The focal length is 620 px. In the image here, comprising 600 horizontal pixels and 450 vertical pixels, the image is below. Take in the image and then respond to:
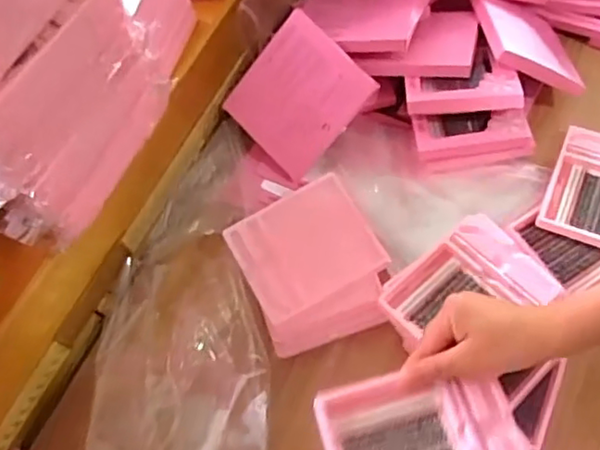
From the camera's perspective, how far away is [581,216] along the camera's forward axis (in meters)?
0.75

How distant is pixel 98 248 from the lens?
2.421 feet

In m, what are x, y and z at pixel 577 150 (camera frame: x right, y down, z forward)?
(0.360, -0.097, 0.778)

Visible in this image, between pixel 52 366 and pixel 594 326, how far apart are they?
0.57 metres

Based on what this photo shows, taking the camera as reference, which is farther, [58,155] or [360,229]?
[360,229]

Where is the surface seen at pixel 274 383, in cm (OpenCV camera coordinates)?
(-2.8, 18.4, 72.0)

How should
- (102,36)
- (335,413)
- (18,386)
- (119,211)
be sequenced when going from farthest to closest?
(119,211)
(18,386)
(102,36)
(335,413)

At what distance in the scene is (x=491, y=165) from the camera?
788 millimetres

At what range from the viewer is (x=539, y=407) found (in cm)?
68.1

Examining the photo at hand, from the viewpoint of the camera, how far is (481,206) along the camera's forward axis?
79.3 cm

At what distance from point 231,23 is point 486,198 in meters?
0.39

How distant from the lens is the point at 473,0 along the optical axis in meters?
0.83

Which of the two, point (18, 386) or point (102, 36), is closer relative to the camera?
point (102, 36)

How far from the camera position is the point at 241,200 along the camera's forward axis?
31.99 inches

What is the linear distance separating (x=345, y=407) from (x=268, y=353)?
22.5cm

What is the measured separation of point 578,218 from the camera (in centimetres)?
75.2

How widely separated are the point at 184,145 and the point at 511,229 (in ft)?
1.40

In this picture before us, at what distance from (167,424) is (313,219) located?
0.30 metres

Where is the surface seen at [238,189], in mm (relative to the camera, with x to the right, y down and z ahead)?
(-78, -46, 818)

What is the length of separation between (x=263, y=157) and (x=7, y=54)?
396 mm

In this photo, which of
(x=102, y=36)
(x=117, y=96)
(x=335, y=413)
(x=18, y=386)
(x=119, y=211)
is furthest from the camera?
(x=119, y=211)

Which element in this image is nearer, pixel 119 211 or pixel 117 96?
pixel 117 96

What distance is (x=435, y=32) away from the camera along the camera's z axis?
820 millimetres
